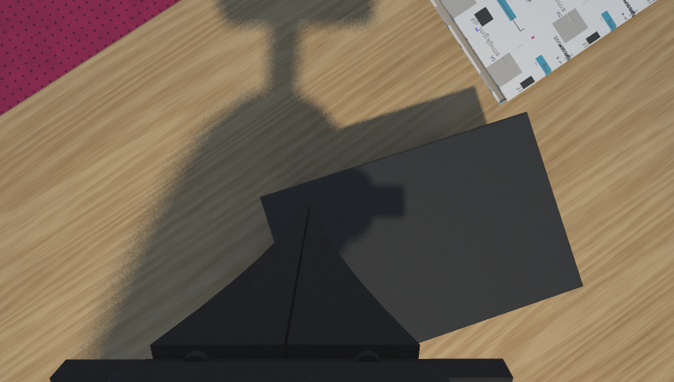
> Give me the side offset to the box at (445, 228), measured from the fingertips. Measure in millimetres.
Right: 68 mm
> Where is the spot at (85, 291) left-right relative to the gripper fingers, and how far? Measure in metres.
Left: 0.174 m
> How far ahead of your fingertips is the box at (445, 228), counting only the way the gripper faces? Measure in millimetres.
16 mm
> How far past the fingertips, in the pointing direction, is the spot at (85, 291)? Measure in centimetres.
7.9 cm
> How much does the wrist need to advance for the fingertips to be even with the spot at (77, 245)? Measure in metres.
0.091 m
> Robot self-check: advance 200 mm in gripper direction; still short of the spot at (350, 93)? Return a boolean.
False
